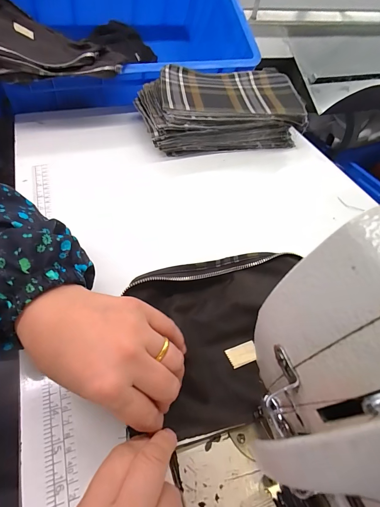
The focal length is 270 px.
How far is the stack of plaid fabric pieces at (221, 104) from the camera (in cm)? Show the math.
Opposite edges: (140, 114), (303, 102)
Physical size ≈ 31.3 cm
Size in the image = √((303 − 140)² + (114 − 102)²) = 163 px
Depth = focal length × physical size ÷ size in the image = 270 × 31.3 ÷ 163 = 51.8 cm
